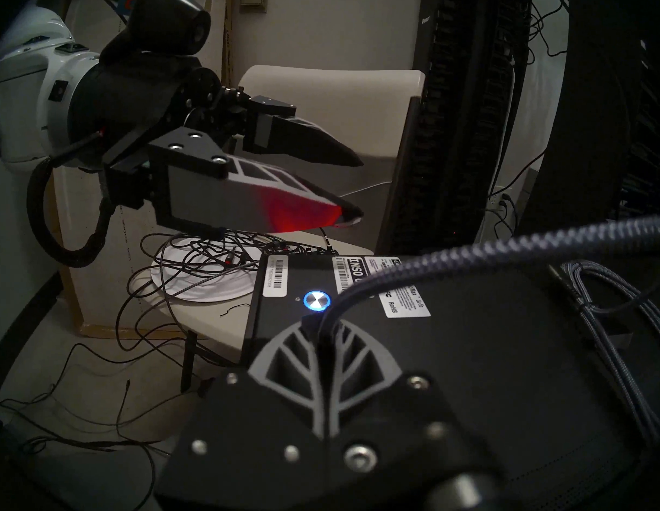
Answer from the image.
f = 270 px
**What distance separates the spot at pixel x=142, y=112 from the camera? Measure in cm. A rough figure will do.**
about 11 cm

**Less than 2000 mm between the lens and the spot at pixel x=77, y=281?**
yes

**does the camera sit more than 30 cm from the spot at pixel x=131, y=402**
yes

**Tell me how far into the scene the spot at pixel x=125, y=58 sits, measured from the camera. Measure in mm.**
about 115 mm

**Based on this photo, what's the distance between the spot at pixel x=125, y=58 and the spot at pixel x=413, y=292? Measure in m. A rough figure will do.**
about 0.23 m

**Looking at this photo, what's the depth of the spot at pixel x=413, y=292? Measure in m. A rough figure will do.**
about 0.19 m

